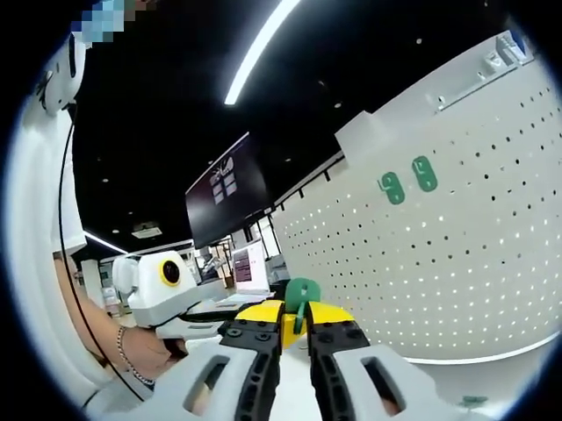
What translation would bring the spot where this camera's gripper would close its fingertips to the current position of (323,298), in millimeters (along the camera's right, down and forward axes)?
(60, 134, 259)

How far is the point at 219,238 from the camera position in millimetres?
826

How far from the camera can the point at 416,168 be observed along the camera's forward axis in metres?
0.191

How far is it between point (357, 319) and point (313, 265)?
156 millimetres

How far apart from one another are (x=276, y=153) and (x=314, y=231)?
128.54 inches

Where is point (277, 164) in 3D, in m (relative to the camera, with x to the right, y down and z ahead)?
(-0.289, -1.041, 3.712)

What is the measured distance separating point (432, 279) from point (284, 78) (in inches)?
100.61

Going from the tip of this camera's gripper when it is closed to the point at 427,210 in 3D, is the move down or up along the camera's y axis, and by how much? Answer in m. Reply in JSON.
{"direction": "up", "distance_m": 0.061}

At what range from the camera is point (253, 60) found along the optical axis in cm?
117.3

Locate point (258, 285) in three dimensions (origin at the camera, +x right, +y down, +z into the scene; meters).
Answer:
(-0.145, 0.306, 0.757)

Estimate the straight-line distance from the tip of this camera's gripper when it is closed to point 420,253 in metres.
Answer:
0.178

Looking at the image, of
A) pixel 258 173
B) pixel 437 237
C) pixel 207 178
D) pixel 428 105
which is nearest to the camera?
pixel 437 237

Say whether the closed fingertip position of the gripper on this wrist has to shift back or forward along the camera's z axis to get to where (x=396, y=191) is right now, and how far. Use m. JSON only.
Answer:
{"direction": "forward", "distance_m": 0.094}

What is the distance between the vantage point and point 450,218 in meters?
0.163

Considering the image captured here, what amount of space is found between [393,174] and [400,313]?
0.716 feet

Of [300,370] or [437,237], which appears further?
[300,370]

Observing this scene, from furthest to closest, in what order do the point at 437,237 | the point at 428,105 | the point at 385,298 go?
the point at 428,105 > the point at 385,298 > the point at 437,237

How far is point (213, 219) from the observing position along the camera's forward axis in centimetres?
83.1

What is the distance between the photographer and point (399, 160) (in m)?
0.208

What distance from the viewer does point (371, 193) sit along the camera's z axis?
254mm

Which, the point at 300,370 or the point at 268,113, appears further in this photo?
the point at 268,113

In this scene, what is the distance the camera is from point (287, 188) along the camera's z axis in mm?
4646

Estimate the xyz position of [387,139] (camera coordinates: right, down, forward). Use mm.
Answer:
(1416, -1128, 2324)

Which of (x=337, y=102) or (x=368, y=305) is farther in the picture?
(x=337, y=102)

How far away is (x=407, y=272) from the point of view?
22.1cm

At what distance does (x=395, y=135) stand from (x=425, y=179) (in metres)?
2.686

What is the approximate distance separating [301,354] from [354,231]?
14.01 inches
